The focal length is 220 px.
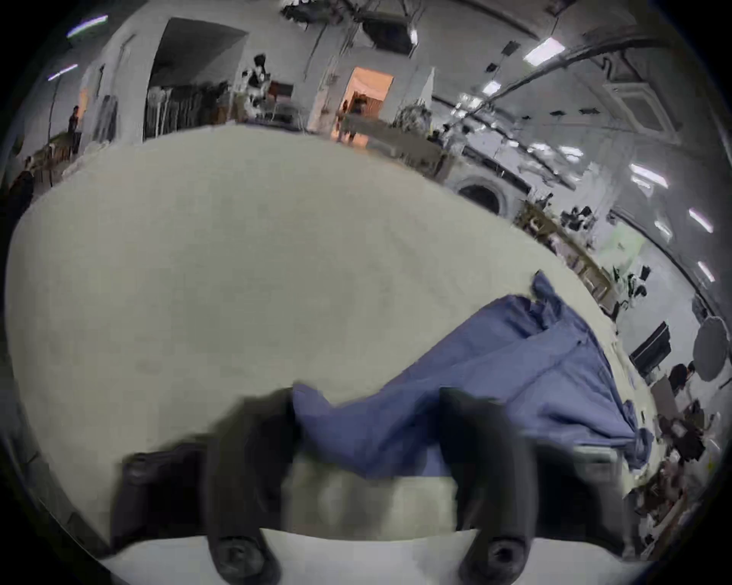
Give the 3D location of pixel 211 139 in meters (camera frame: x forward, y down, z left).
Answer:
(0.403, -0.433, 0.435)

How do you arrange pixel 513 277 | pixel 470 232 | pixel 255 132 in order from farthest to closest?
pixel 255 132 → pixel 470 232 → pixel 513 277

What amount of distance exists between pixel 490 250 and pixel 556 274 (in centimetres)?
45.5

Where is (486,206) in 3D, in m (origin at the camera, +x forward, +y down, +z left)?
(1.347, -0.633, -0.874)

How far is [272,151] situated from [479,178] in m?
1.337

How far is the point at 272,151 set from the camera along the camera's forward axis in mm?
420

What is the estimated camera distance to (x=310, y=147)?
0.548 m

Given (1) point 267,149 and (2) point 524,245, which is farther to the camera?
(2) point 524,245

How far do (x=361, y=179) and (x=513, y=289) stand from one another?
38.1 centimetres

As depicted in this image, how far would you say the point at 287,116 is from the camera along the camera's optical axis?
383.5 centimetres

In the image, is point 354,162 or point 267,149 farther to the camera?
point 354,162

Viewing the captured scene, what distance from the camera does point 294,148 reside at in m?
0.493

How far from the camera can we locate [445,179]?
4.238 ft

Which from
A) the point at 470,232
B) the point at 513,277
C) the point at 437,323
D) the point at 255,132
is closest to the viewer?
the point at 437,323

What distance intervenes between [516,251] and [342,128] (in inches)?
61.30

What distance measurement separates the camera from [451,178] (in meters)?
1.269

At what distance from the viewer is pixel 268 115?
355.6 centimetres

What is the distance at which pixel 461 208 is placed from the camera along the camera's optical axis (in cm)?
62.4

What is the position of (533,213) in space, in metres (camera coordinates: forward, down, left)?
(1.252, -0.601, -1.255)

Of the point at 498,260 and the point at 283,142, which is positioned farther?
the point at 283,142

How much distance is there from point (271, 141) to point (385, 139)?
1.112 metres

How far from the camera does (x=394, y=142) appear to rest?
1.292 metres

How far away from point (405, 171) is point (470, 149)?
0.775 meters
